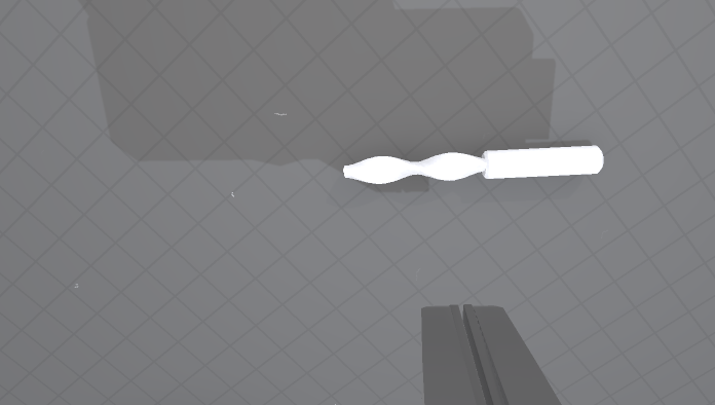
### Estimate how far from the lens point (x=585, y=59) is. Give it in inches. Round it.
5in or so.

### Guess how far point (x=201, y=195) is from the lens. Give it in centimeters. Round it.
It's about 15cm away.

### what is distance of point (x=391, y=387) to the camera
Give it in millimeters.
Approximately 174mm.

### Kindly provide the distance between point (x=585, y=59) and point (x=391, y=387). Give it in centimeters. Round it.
Around 14cm, point to point.

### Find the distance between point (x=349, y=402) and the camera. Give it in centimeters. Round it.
Somewhere near 18cm.

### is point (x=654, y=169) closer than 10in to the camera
Yep.

